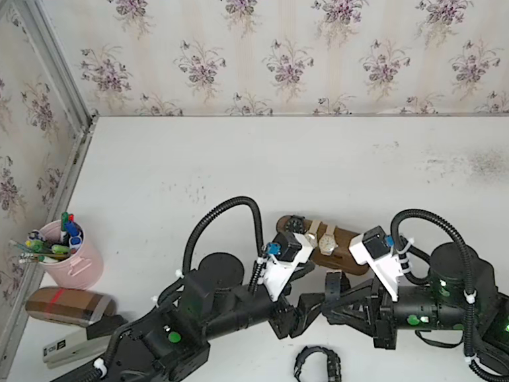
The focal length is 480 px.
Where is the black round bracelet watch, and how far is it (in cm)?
(334, 378), 78.3 cm
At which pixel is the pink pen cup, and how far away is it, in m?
(61, 246), 0.841 m
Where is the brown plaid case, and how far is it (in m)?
(67, 305), 0.866 m
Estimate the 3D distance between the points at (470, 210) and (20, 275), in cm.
96.1
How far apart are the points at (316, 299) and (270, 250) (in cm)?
11.2
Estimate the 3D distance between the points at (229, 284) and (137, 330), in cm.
12.1
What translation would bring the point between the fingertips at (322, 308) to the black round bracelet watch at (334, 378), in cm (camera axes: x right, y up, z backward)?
2.4, -14.6, -11.0
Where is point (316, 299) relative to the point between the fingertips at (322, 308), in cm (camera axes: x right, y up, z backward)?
-0.7, 1.3, 0.1
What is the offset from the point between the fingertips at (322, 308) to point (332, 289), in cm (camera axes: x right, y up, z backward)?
1.4, 2.9, 0.5
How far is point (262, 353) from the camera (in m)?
0.85
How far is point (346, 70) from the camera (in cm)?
116.5
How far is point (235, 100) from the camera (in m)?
1.21
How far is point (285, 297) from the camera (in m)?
0.67
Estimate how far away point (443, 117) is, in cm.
124.0
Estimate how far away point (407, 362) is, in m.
0.84
